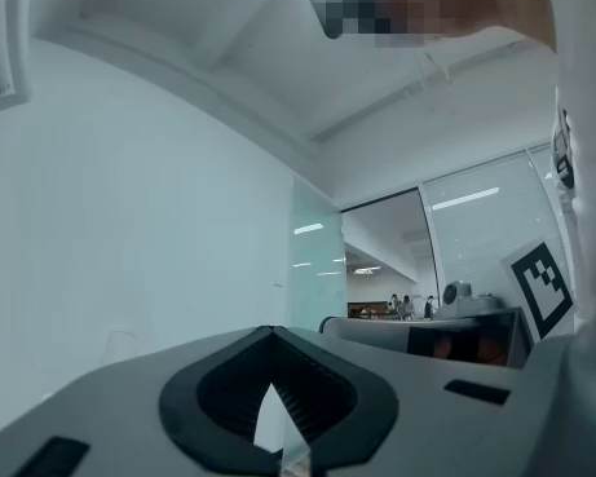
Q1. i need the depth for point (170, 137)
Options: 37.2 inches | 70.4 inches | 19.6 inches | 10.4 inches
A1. 37.2 inches

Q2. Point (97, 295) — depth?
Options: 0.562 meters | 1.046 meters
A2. 0.562 meters

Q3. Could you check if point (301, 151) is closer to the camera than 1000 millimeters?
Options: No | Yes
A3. No

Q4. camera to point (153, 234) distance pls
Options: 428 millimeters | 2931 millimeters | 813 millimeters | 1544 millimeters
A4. 813 millimeters

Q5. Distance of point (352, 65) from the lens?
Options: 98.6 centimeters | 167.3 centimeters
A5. 167.3 centimeters

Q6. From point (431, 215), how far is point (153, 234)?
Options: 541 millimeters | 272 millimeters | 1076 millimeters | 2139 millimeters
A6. 2139 millimeters

